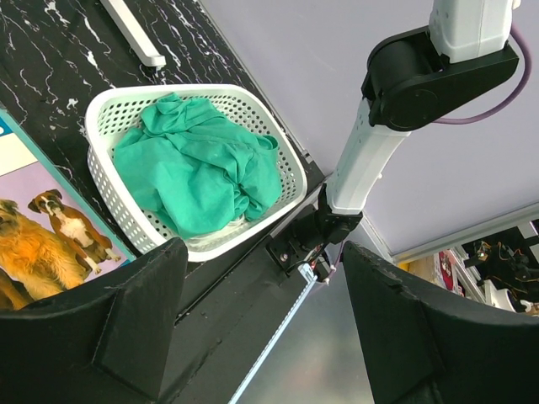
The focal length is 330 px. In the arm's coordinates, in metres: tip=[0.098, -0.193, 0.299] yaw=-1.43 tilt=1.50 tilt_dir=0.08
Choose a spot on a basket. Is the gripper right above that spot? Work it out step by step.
Basket: pixel (114, 111)
Going straight down, the gripper lands at: (76, 347)
Offset right in the picture ≈ -0.056 m (measured in the arm's xy plane; from this camera angle, the point appears right of the landing spot)
Offset up in the picture ≈ 0.268 m
Picture right, in the arm's axes = (cos(yaw), sin(yaw)) = (cos(-1.43), sin(-1.43)) = (0.140, -0.990)
Picture up, in the arm's axes = (-sin(yaw), cos(yaw)) = (0.990, 0.140)
Move = offset right × picture right + offset up × picture up = -0.056 × (0.140, -0.990) + 0.268 × (0.990, 0.140) = (0.257, 0.093) m
Target = tip + move = (0.098, -0.193) + (0.257, 0.093) = (0.355, -0.100) m
Distance to move = √(0.257² + 0.093²) = 0.273 m
Lined up (within 0.02 m)? 0.273 ≥ 0.02, so no
